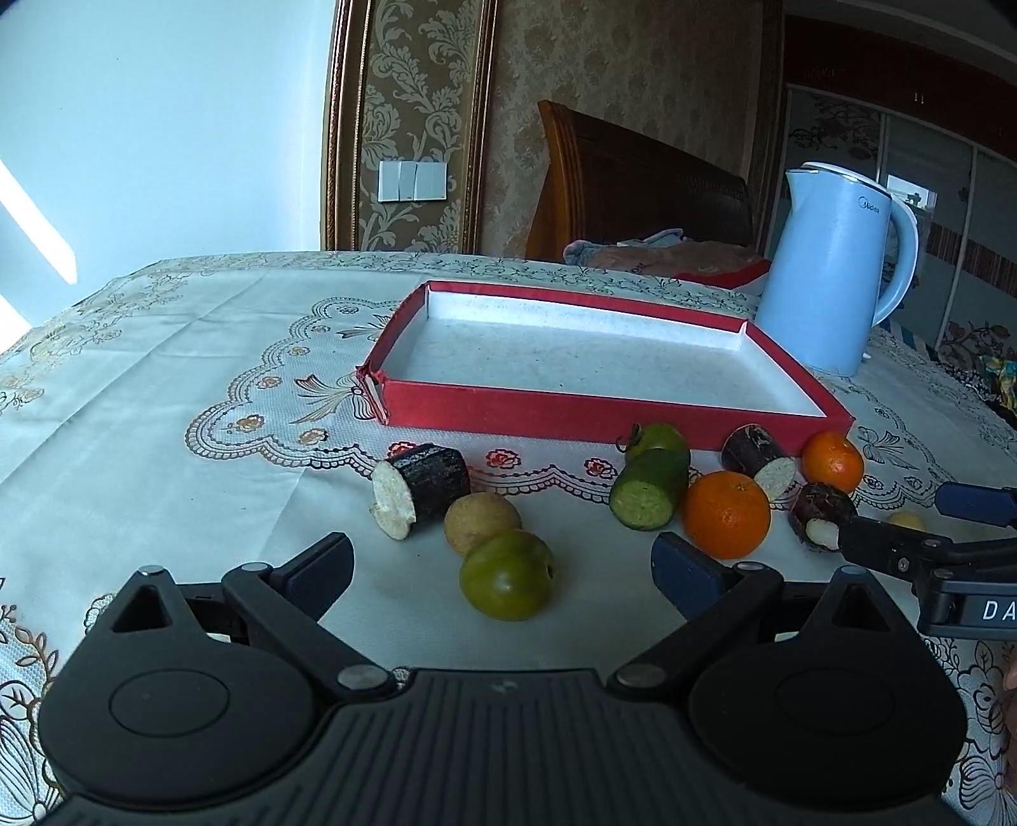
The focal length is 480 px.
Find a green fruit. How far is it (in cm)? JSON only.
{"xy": [506, 575], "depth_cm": 15.3}
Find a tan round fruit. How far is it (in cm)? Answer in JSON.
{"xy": [475, 517], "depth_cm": 18.2}
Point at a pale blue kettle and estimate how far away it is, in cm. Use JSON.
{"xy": [820, 305], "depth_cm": 42.8}
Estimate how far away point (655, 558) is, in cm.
13.2
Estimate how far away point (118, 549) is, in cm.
15.5
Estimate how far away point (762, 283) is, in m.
1.54
